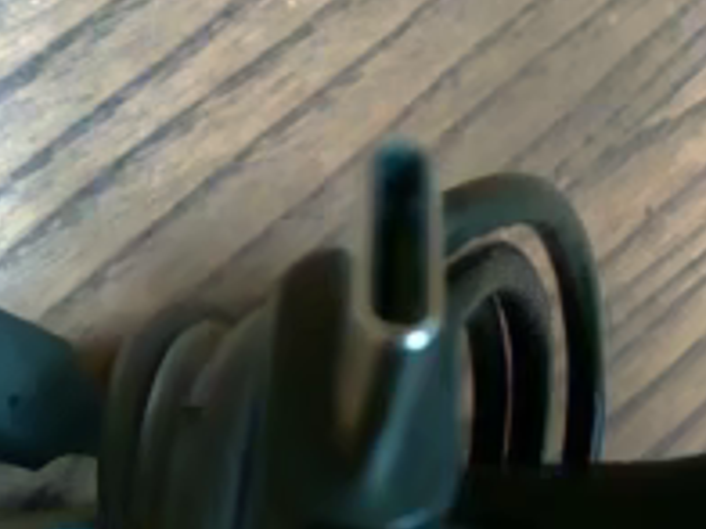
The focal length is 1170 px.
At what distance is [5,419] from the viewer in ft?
0.373

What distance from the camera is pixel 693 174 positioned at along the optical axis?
19.2 centimetres

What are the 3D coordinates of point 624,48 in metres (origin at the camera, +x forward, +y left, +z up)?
(0.181, -0.039, 0.031)

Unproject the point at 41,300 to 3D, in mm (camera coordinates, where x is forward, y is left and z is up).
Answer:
(122, 33, -4)

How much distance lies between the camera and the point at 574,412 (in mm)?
152

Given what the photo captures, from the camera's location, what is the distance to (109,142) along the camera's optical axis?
0.127 metres

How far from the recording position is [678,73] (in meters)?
0.190

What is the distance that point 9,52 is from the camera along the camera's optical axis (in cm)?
12.0

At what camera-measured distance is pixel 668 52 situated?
0.616 feet

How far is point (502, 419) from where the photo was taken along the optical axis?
143mm

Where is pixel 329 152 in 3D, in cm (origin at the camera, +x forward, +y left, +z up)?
(14.6, 0.3, 1.3)

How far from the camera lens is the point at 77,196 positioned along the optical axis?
0.125m

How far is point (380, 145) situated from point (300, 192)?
0.54 inches
